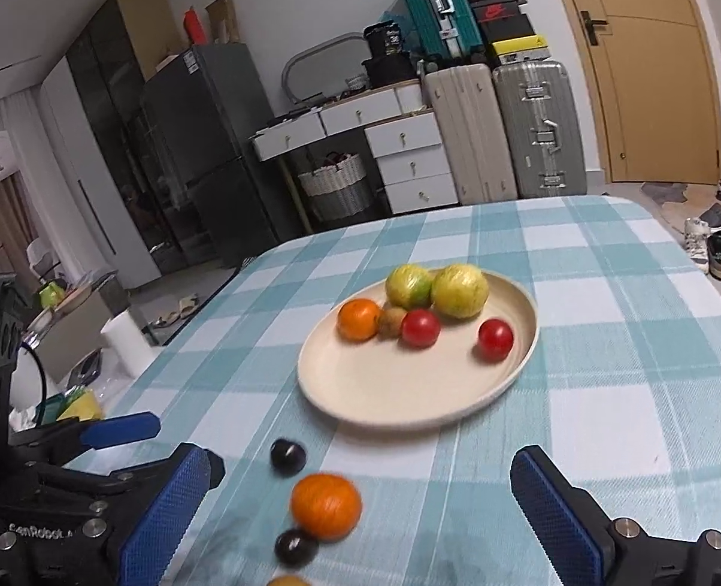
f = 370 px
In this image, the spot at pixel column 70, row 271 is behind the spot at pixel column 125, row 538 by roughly 255 cm.
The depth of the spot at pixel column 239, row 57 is 191 cm.
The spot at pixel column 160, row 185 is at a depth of 233 cm.
